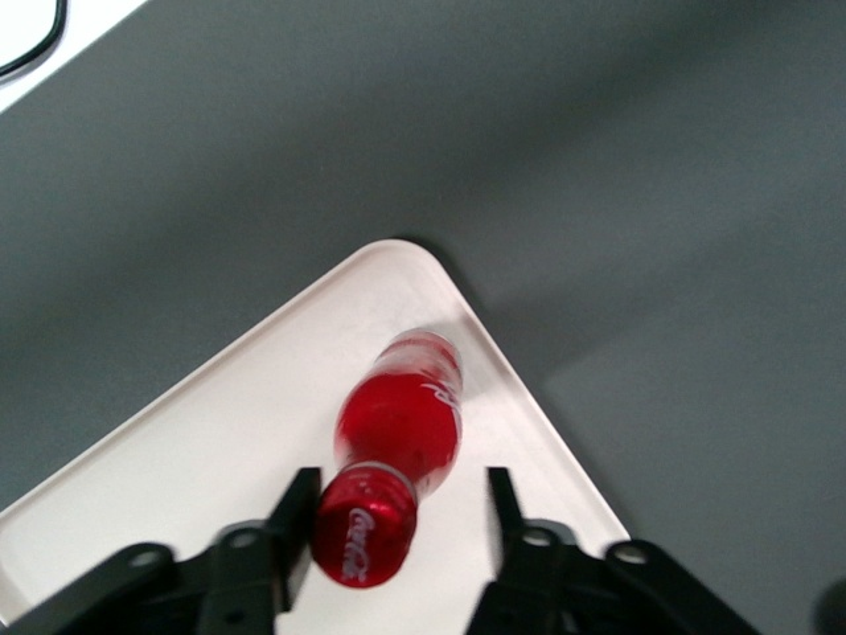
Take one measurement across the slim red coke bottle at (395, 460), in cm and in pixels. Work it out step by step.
Real span ≈ 4.3 cm
Endpoints: (334, 445), (447, 473)
Apparent span = √((447 - 334)² + (473 - 445)²) = 116 px
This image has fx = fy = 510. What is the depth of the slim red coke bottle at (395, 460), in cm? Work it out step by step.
Depth = focal length · real span / apparent span = 510 · 4.3 / 116 = 18.9 cm
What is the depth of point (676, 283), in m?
0.296
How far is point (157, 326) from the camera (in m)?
0.308
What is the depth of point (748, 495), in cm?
31.3
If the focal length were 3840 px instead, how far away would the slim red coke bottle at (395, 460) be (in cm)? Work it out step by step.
Depth = focal length · real span / apparent span = 3840 · 4.3 / 116 = 142.3 cm
